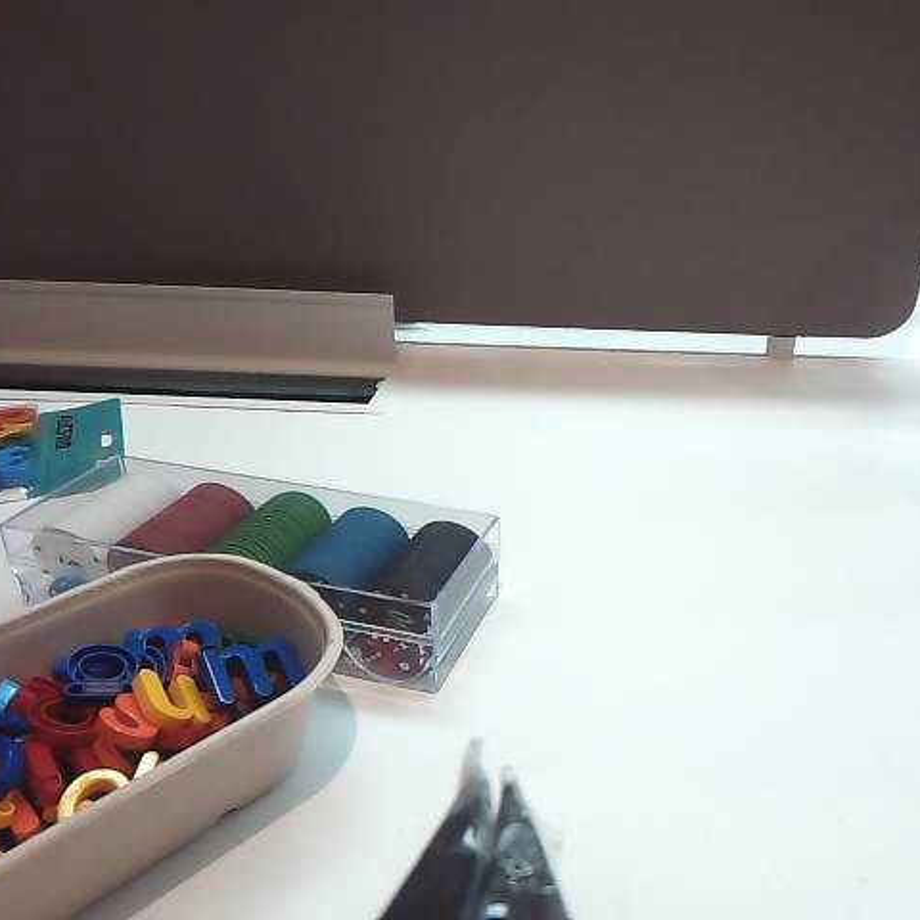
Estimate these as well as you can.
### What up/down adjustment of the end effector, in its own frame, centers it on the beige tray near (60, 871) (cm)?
14.7 cm down.

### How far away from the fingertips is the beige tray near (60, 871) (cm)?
21.8 cm.

